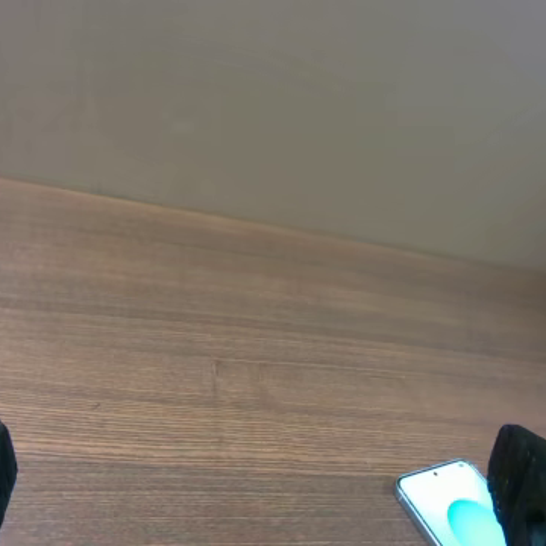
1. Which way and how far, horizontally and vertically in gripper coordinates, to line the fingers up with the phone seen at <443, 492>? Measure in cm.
12 cm right / 20 cm down
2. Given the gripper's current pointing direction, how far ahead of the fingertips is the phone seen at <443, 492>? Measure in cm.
16 cm
